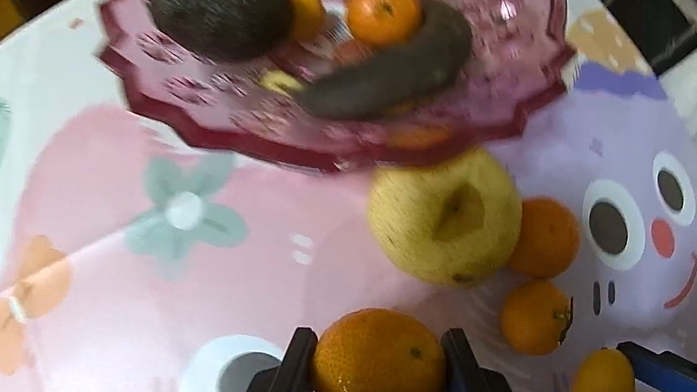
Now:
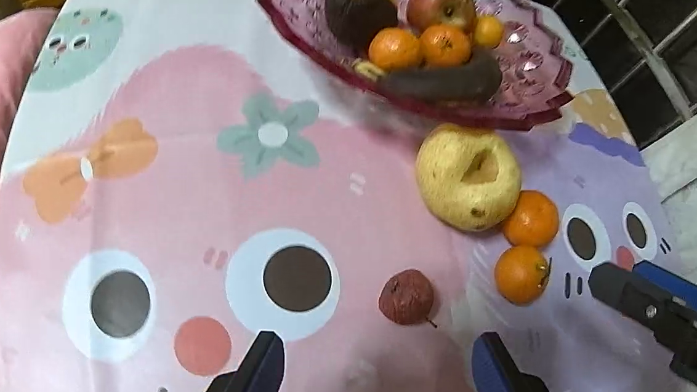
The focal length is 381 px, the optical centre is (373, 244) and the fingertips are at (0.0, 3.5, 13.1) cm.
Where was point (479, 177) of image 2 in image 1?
[458, 226]
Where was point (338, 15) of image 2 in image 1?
[205, 32]
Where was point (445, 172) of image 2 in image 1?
[405, 237]
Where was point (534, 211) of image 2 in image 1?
[544, 231]
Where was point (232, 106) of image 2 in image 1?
[133, 186]
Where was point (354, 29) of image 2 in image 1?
[237, 37]
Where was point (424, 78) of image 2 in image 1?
[356, 80]
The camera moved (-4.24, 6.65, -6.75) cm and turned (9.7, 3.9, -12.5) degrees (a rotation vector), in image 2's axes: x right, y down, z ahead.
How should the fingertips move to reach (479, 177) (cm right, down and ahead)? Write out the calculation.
Match in image 1: (458, 226)
Lens distortion: small
Without the rotation = (458, 226) rotated by (-9.7, -3.9, 12.5) degrees = (427, 306)
Parallax in y = 306 − 177 = 129 px
Pixels from centre = 306 − 244 = 62 px
Depth = (focal length × move down − pixels from centre × move ahead) / parallax = (381 × 6.65 − 62 × (-6.75)) / 129 = (2533.65 − (-418.5)) / 129 = 2952.15 / 129 = 22.9 cm
Right of the camera ≈ 6.6 cm
Down from the camera ≈ -4.2 cm
Offset = (right, down, depth) − fingertips = (6.6, -4.2, 22.9) − (0.0, 3.5, 13.1) = (6.6, -7.7, 9.8) cm
Is that point where the fingertips would close? no
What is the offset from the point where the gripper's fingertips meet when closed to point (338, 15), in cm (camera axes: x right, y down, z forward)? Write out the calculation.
Match in image 1: (205, 32)
Lens distortion: too large to triangulate
Estimated depth ≈ 23.3 cm
Right of the camera ≈ -2.5 cm
Down from the camera ≈ -16.2 cm
Offset = (right, down, depth) − fingertips = (-2.5, -16.2, 23.3) − (0.0, 3.5, 13.1) = (-2.5, -19.7, 10.2) cm
Is that point where the fingertips would close? no
